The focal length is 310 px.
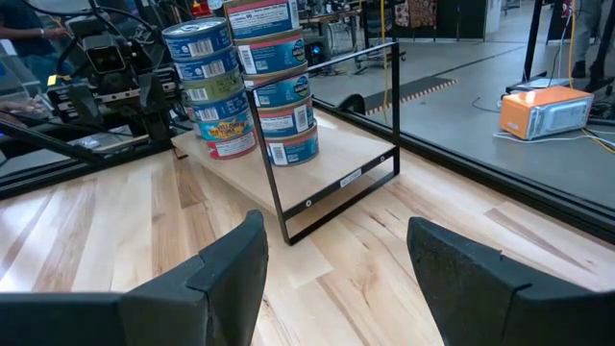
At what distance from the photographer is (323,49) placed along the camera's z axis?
469.5 cm

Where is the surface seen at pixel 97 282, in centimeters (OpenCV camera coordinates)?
(-24.6, 12.1, 35.0)

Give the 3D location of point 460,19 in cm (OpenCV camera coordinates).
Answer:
(256.6, -272.5, 537.5)

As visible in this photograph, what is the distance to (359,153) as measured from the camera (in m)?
0.429

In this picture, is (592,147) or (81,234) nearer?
(81,234)

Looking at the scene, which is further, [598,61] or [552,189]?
[598,61]

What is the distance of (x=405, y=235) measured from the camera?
13.34 inches

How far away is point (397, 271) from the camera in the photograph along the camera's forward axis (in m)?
0.299

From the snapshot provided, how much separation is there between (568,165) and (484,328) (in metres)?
2.530

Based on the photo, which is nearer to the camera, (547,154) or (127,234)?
(127,234)

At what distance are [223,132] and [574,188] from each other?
213.7 centimetres

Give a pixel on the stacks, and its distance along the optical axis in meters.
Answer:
(260, 77), 0.369 meters

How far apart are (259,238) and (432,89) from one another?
408.7cm

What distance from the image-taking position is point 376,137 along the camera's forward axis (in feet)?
1.881

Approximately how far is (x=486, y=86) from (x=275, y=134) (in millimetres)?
3863

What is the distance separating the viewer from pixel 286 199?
35.5 cm

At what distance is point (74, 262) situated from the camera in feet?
1.277

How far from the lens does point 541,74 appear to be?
315.9cm
